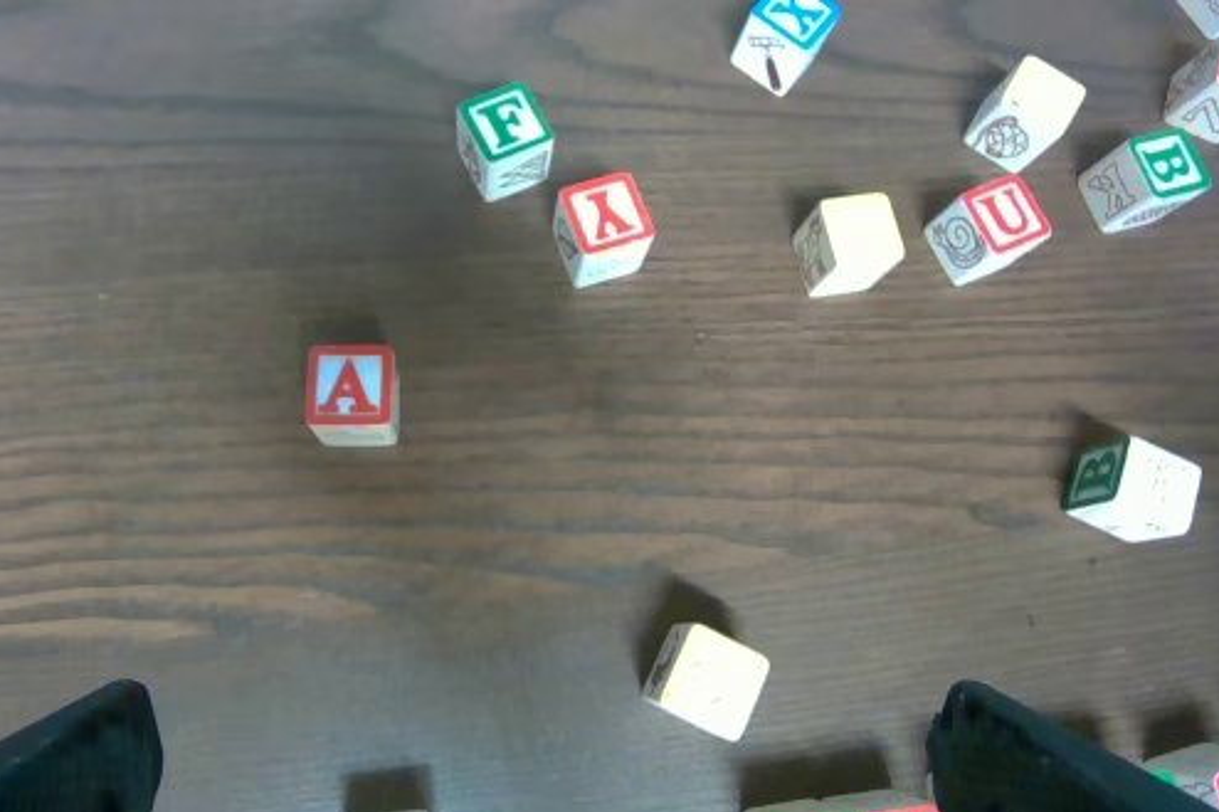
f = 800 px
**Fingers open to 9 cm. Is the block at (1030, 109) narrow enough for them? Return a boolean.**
True

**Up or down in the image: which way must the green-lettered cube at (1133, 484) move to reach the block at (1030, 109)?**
up

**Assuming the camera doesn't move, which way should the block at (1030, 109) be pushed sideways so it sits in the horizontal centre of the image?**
left

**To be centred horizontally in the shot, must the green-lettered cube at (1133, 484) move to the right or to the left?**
left

